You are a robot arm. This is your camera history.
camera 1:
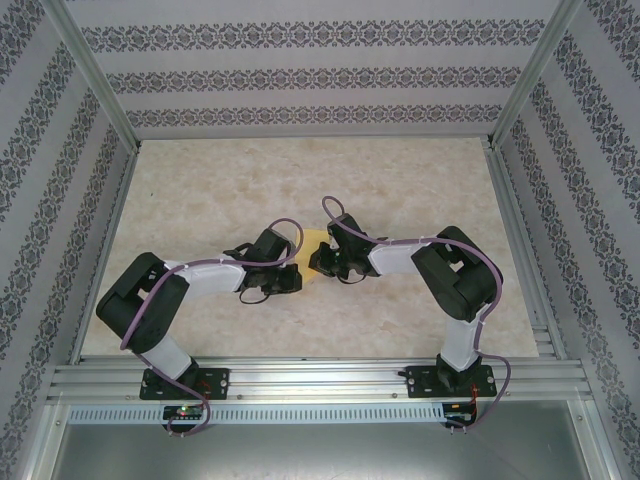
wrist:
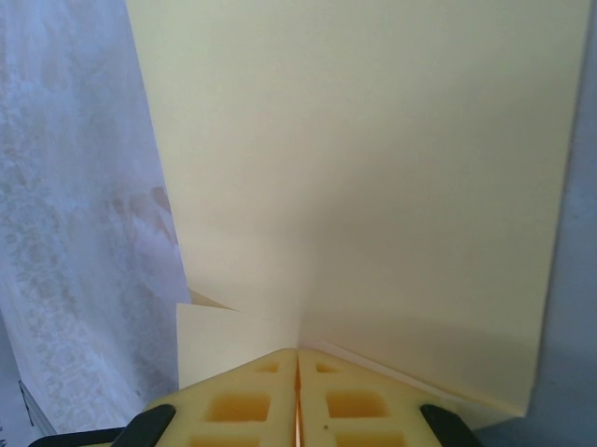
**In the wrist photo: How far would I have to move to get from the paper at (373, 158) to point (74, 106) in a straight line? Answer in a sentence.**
The distance of the paper at (373, 158) from point (74, 106) is about 0.143 m.

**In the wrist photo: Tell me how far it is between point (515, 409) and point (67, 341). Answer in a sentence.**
The distance of point (515, 409) from point (67, 341) is about 0.290 m.

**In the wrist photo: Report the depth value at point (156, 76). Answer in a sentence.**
The camera sees point (156, 76) at a depth of 0.105 m.

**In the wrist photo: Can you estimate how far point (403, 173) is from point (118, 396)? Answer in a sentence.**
As the crow flies, point (118, 396) to point (403, 173) is 0.216 m.

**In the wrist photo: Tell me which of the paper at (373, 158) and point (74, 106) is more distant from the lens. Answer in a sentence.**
As for the paper at (373, 158) and point (74, 106), the farther away is point (74, 106).

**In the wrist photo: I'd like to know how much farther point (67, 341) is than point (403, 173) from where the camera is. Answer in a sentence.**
Depth-wise, point (67, 341) exceeds point (403, 173) by 0.200 m.

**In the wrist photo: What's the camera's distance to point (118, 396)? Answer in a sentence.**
The depth at point (118, 396) is 0.206 m.

